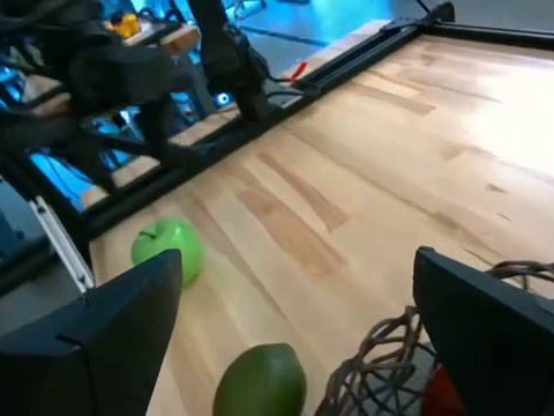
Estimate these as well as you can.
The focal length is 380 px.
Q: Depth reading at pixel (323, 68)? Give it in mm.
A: 748 millimeters.
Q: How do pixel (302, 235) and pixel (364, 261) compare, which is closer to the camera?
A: Pixel (364, 261).
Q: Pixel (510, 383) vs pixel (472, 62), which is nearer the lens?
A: Pixel (510, 383).
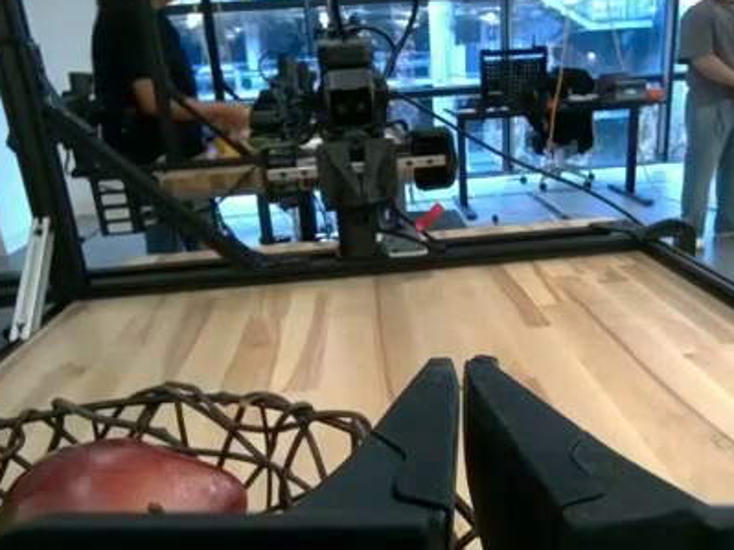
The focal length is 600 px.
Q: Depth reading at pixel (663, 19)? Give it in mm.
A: 4891 millimeters.
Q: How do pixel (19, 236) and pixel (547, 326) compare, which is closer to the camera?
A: Pixel (547, 326).
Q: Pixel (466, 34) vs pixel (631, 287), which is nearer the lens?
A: Pixel (631, 287).
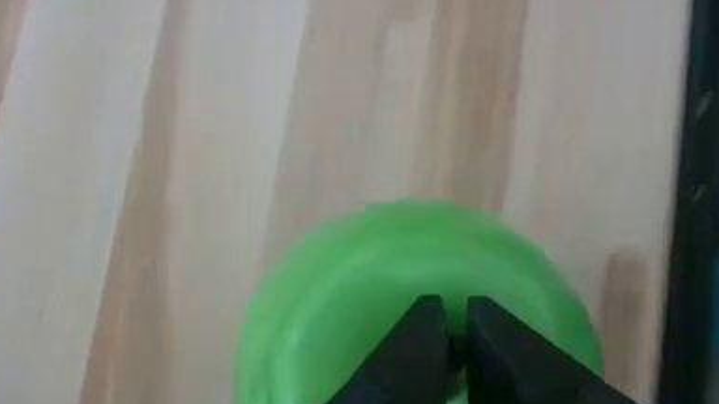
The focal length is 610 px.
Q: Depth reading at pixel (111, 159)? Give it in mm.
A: 234 millimeters.
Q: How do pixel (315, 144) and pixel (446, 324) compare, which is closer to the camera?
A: Pixel (446, 324).
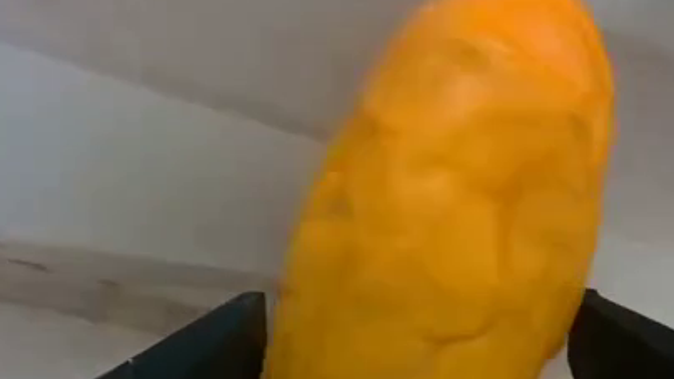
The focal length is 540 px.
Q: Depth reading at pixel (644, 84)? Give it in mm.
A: 132 millimeters.
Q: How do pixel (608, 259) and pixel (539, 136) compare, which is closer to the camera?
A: Pixel (539, 136).
